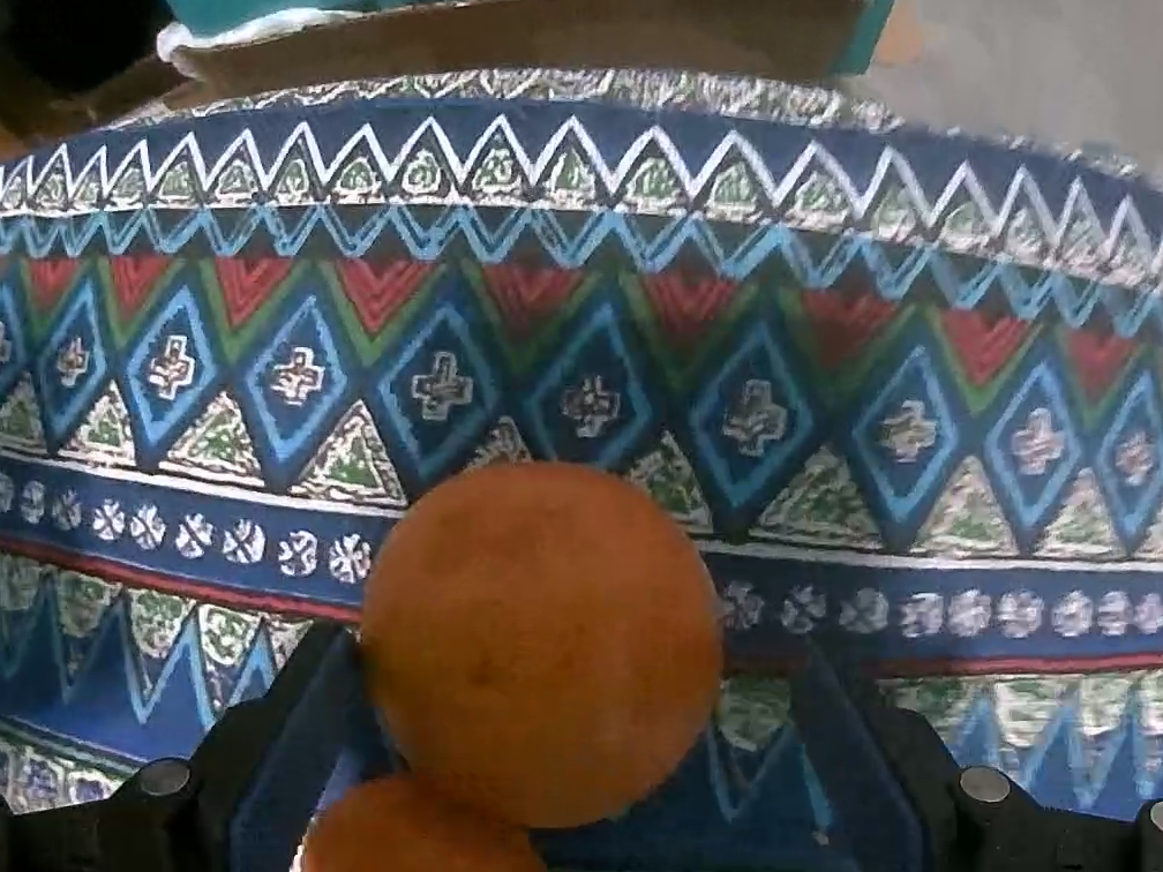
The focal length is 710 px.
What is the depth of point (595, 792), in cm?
10.3
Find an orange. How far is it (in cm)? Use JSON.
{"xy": [541, 645], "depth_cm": 9.7}
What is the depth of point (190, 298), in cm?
16.3
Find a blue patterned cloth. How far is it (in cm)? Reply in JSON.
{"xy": [1111, 457], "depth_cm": 14.4}
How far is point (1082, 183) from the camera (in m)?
0.135
